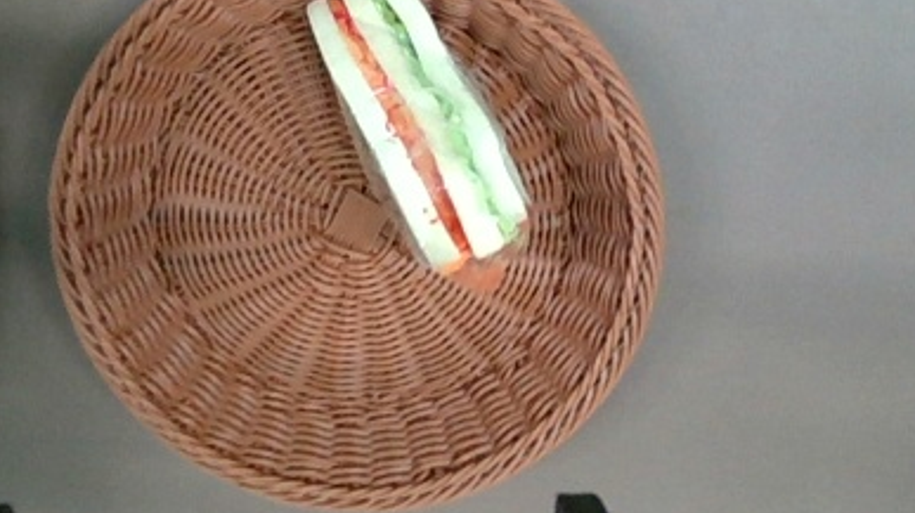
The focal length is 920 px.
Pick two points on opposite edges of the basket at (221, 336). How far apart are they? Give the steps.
Real span ≈ 29.1 cm
Opposite edges: (50, 217), (663, 217)
Span in the image = 663 - 50 = 613 px
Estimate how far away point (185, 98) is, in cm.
46.1
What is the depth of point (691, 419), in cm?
52.1
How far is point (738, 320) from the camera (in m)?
0.50
